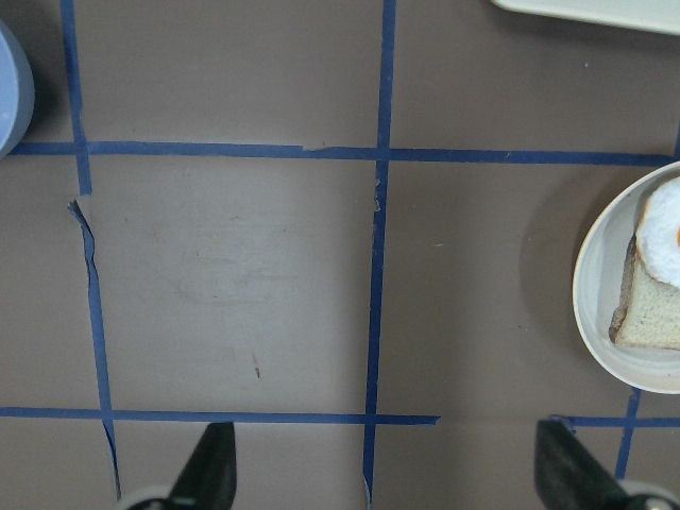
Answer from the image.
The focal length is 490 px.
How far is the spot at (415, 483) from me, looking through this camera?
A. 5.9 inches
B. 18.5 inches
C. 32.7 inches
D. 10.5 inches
B
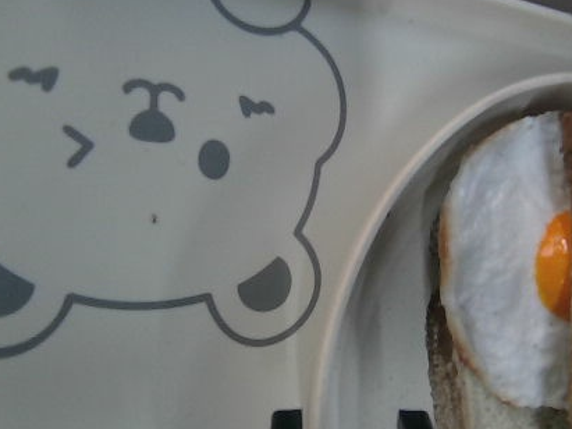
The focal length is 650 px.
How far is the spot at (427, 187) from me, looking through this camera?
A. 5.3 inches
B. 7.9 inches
B
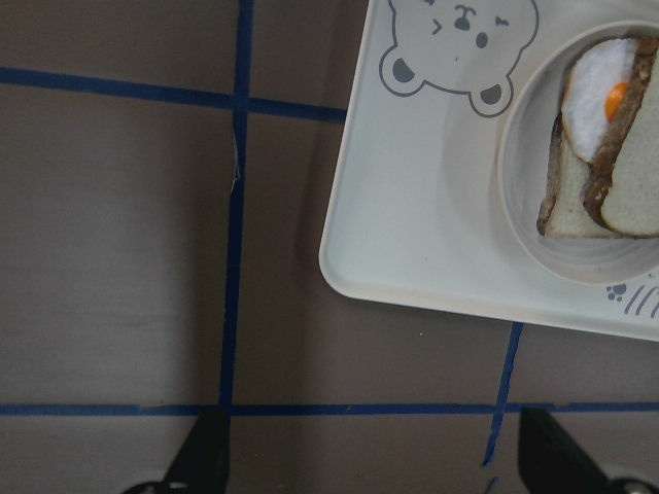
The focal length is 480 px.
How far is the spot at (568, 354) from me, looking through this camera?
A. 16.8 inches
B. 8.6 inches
A
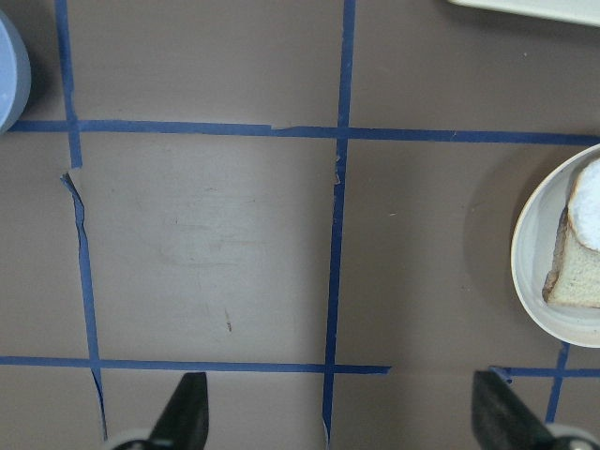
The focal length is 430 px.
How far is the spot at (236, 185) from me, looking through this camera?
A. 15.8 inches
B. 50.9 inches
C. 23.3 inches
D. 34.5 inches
A
